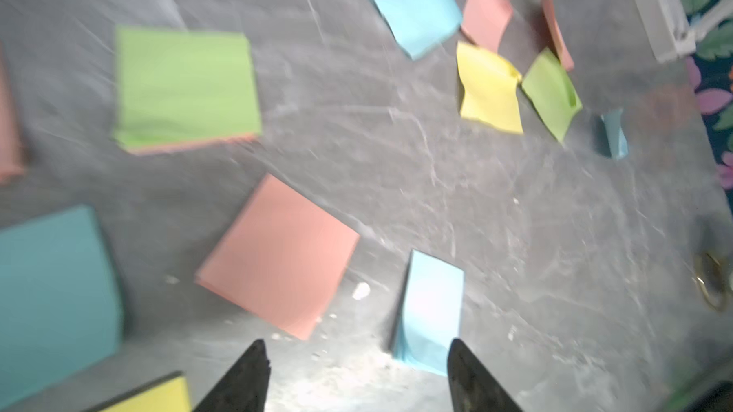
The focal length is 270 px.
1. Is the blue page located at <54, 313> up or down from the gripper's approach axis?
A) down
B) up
A) down
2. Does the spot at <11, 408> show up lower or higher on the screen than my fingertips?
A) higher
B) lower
B) lower
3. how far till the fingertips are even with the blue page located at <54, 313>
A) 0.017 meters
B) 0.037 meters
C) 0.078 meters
B) 0.037 meters
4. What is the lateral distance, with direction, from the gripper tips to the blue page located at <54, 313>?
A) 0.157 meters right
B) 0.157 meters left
B) 0.157 meters left
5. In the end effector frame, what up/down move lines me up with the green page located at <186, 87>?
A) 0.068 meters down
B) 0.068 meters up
B) 0.068 meters up
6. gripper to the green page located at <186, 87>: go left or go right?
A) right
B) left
B) left
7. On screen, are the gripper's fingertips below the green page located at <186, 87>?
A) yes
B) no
A) yes
